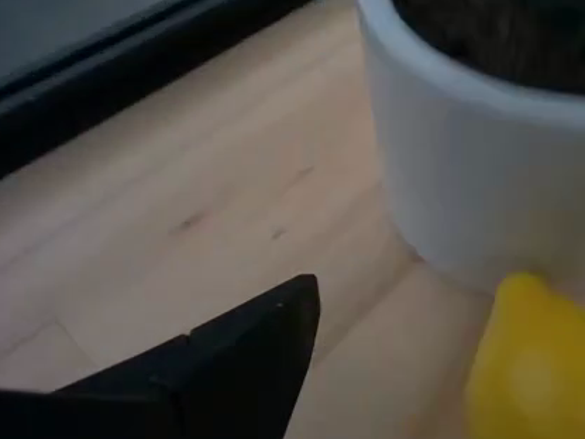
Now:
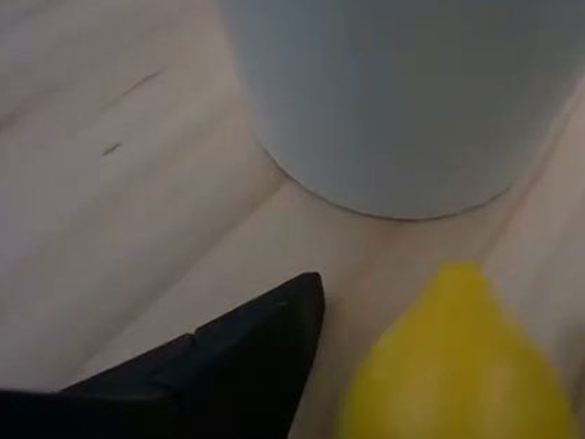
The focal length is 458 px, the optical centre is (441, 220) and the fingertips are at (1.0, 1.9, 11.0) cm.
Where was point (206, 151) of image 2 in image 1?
[351, 236]
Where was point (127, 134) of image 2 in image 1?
[288, 222]
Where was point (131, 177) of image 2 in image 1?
[291, 259]
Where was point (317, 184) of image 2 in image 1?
[442, 259]
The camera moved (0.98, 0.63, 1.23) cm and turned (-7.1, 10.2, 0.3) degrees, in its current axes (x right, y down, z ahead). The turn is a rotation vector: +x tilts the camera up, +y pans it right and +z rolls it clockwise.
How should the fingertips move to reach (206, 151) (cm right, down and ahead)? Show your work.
Match in image 1: (351, 236)
Lens distortion: small
Without the rotation = (351, 236) rotated by (7.1, -10.2, -0.3) degrees = (262, 179)
Disparity in x = 262 - 206 = 56 px
Pixels from centre = 262 - 441 = -179 px
Depth = (focal length × move right - pixels from centre × move ahead) / disparity = (458 × 0.98 - (-179) × 1.23) / 56 = (448.84 - (-220.17)) / 56 = 669.01 / 56 = 11.9 cm
Right of the camera = (x - centre x) × depth / focal length = (206 - 441) × 11.9 / 458 = -6.1 cm
Down from the camera = (y - centre y) × depth / focal length = (151 - 220) × 11.9 / 458 = -1.8 cm
Offset = (right, down, depth) - fingertips = (-6.1, -1.8, 11.9) - (1.0, 1.9, 11.0) = (-7.1, -3.7, 0.9) cm
If I closed now, would that point be between the fingertips? no
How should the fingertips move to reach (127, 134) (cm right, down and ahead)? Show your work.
Match in image 1: (288, 222)
Lens distortion: small
Without the rotation = (288, 222) rotated by (7.1, -10.2, -0.3) degrees = (189, 164)
Disparity in x = 189 - 127 = 62 px
Pixels from centre = 189 - 441 = -252 px
Depth = (focal length × move right - pixels from centre × move ahead) / disparity = (458 × 0.98 - (-252) × 1.23) / 62 = (448.84 - (-309.96)) / 62 = 758.8 / 62 = 12.2 cm
Right of the camera = (x - centre x) × depth / focal length = (127 - 441) × 12.2 / 458 = -8.4 cm
Down from the camera = (y - centre y) × depth / focal length = (134 - 220) × 12.2 / 458 = -2.3 cm
Offset = (right, down, depth) - fingertips = (-8.4, -2.3, 12.2) - (1.0, 1.9, 11.0) = (-9.4, -4.2, 1.2) cm
If I closed now, would that point be between the fingertips? no
